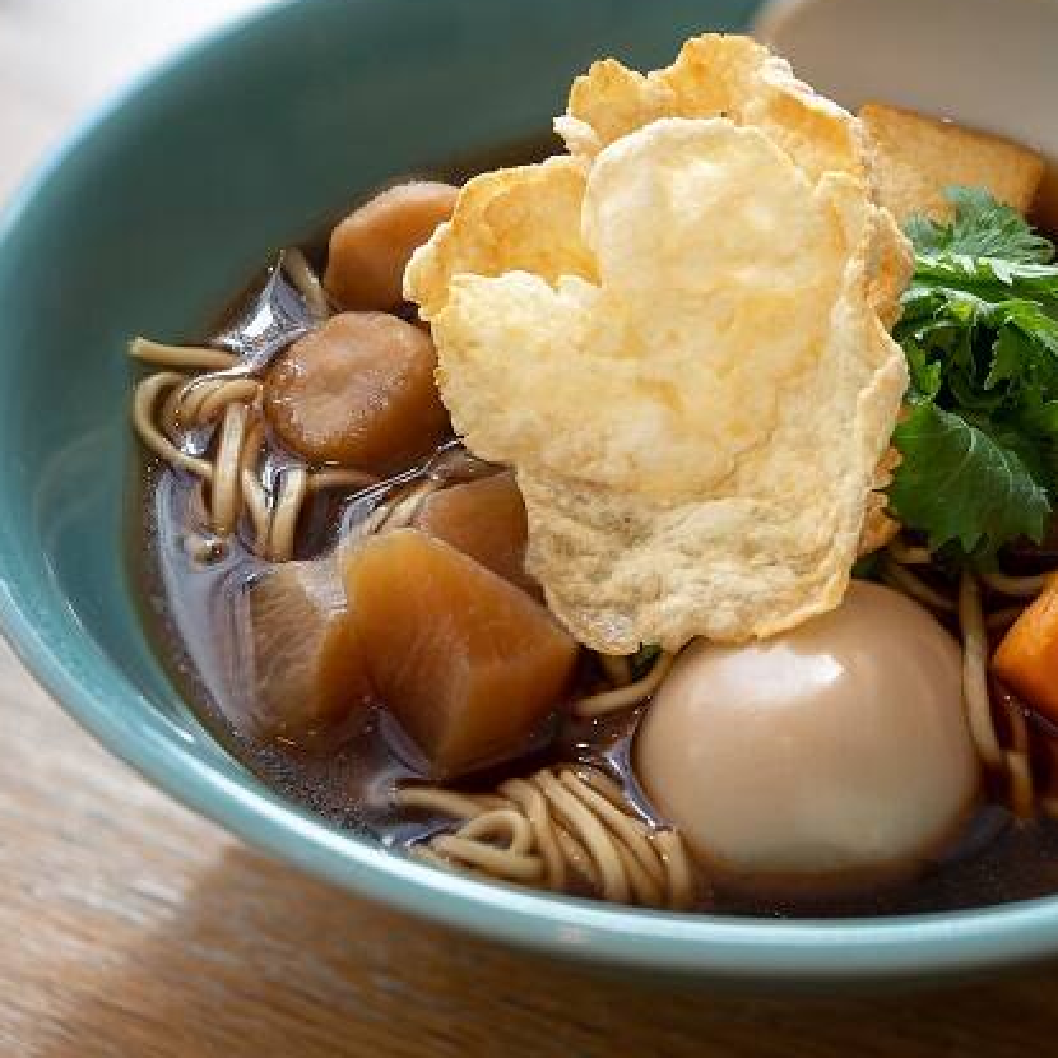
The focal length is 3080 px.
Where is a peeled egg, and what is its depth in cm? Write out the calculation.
Location: (817, 743)
Edges: (641, 783), (962, 710)
Size in the image = √((962 - 641)² + (783 - 710)²) = 329 px
Physical size ≈ 3.9 cm
Depth = focal length × physical size / size in the image = 3080 × 3.9 / 329 = 36.5 cm
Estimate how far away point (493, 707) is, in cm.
37.0
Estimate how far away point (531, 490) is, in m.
0.379
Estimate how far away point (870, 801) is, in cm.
35.7
